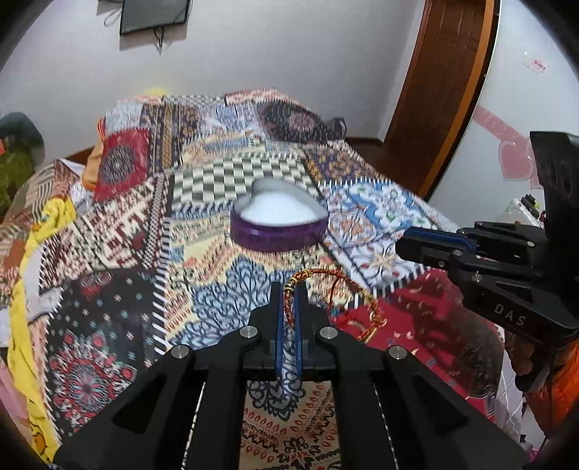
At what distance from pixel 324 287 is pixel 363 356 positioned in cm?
13.0

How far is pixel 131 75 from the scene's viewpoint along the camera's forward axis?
2.635 ft

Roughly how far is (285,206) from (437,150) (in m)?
1.840

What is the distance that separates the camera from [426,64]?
125.3 centimetres

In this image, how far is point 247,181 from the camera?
1.008 ft

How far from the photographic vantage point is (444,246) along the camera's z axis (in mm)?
126

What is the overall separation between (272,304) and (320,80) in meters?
1.793

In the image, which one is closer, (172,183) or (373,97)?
(172,183)

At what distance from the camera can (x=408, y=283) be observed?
0.188m

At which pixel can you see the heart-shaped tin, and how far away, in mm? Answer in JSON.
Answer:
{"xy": [278, 225], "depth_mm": 203}

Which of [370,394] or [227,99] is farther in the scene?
[227,99]

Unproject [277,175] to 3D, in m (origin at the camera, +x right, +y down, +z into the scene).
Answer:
(-0.021, -0.088, 0.329)

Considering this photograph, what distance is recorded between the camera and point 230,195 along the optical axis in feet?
0.925

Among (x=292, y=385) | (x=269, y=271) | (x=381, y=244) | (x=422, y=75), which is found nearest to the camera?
(x=292, y=385)

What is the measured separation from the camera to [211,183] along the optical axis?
0.919 ft

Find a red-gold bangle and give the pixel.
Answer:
[337, 299]

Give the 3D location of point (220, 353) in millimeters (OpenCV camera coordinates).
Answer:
(-25, 43, 68)

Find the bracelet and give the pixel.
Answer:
(326, 278)

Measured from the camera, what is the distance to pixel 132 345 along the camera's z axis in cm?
12.7

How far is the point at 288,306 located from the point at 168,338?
10.4 cm
